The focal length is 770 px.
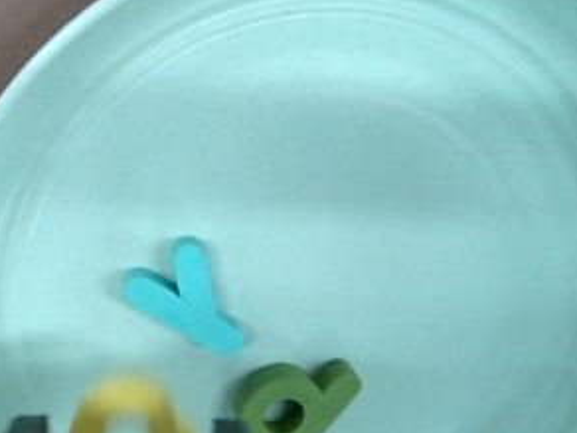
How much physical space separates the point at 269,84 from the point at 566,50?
0.231 feet

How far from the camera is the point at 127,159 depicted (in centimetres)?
18.5

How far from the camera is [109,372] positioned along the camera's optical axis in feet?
0.66

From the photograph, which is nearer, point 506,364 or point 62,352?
point 62,352

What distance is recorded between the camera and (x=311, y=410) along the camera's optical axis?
21.3 centimetres

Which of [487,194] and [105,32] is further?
[487,194]

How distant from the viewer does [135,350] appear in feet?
0.66

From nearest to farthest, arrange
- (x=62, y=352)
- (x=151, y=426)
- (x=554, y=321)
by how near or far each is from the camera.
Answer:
(x=151, y=426), (x=62, y=352), (x=554, y=321)

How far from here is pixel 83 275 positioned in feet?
0.63

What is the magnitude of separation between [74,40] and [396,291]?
4.32 inches

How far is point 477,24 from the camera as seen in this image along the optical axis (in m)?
0.19

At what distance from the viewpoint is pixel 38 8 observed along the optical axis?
0.18 meters

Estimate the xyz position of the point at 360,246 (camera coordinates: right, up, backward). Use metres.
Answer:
(0.018, -0.008, -0.207)

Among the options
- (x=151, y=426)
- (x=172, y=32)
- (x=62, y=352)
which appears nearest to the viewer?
(x=151, y=426)

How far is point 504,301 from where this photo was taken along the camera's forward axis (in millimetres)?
221

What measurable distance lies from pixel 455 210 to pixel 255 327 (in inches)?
2.41

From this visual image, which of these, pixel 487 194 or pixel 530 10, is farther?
pixel 487 194

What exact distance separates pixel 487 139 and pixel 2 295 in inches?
5.07

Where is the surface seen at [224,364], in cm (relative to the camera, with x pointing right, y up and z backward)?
(-1.8, -4.0, -20.9)

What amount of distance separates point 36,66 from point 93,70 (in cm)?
1.5

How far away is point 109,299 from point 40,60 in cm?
6.9

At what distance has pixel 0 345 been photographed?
0.606ft

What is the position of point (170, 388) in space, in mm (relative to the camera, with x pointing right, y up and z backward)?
(-32, -47, -207)
